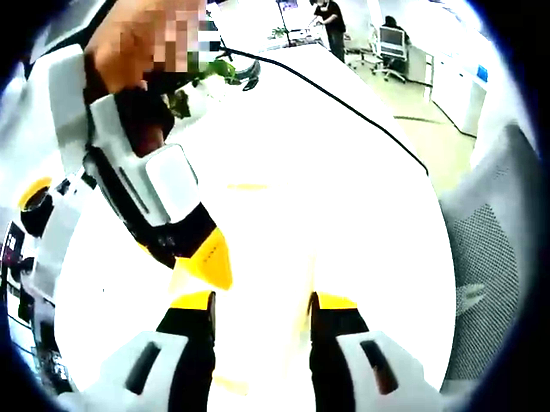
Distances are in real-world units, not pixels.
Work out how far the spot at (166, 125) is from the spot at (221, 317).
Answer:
0.204 meters
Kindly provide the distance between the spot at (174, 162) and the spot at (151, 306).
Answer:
0.274 meters
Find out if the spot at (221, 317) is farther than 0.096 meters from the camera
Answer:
yep
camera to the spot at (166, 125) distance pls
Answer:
0.068 meters
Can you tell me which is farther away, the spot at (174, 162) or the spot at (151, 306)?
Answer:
the spot at (151, 306)
